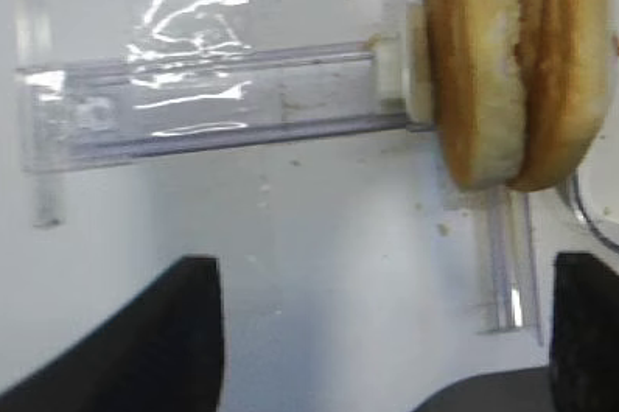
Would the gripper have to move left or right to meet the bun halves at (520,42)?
right

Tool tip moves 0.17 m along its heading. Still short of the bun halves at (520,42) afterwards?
no

